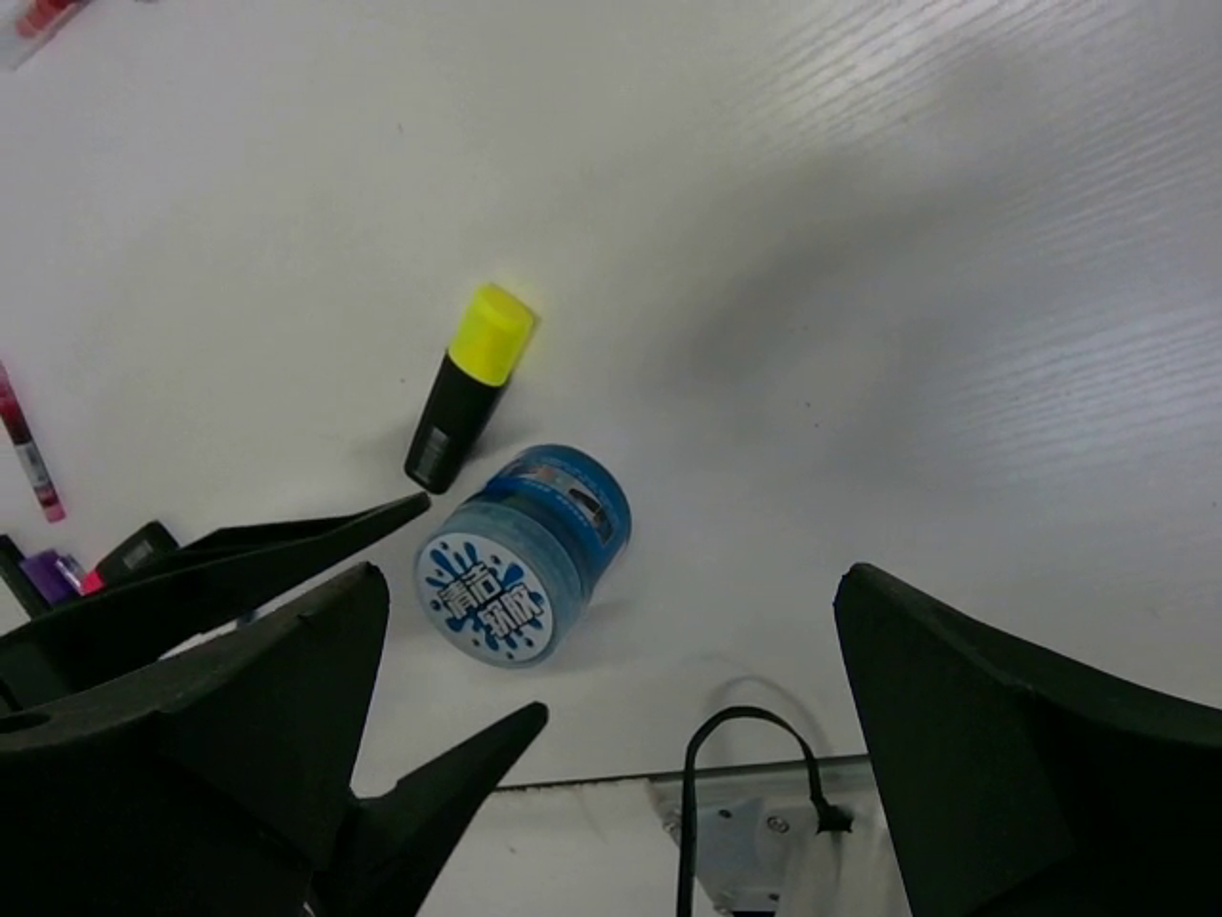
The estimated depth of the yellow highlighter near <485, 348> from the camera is 29.5cm.
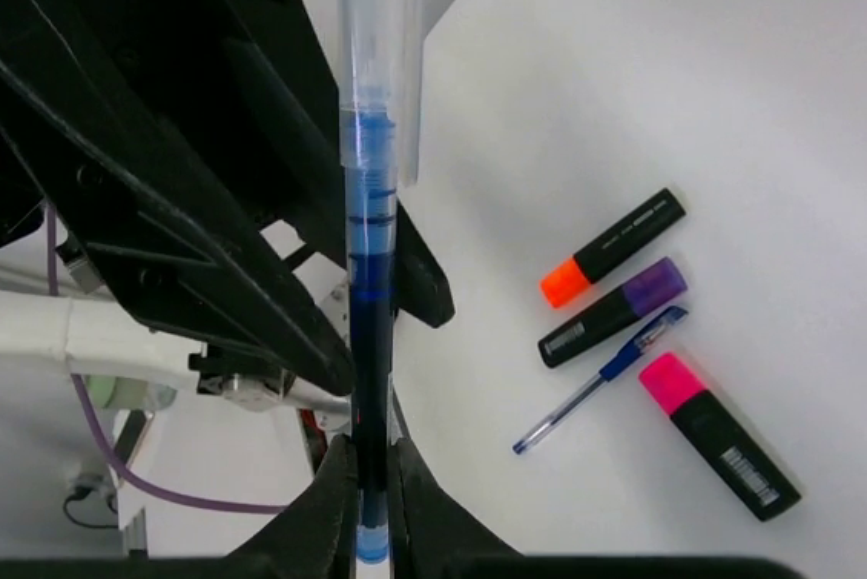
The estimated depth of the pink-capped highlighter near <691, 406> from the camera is 34.2cm.
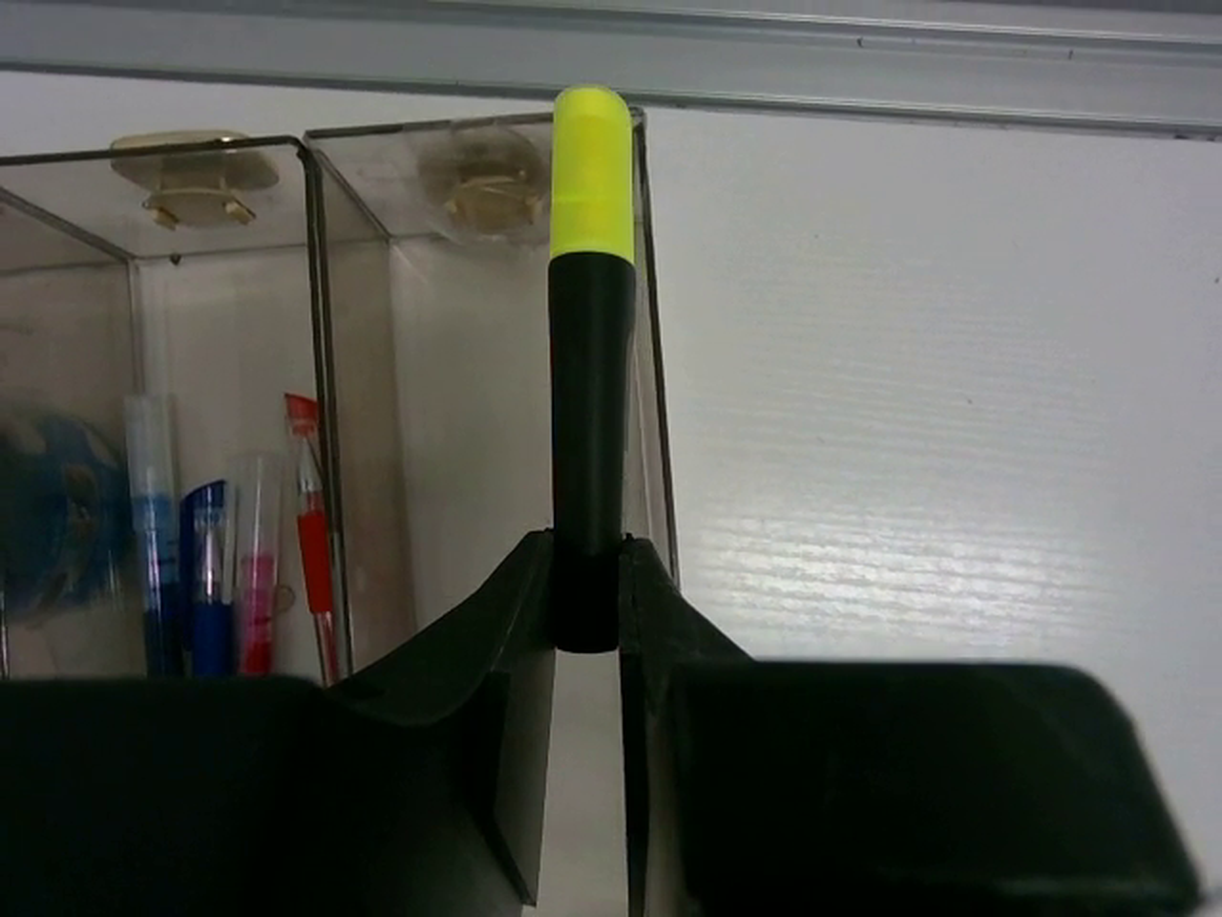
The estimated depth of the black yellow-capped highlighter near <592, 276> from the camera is 13.0cm.
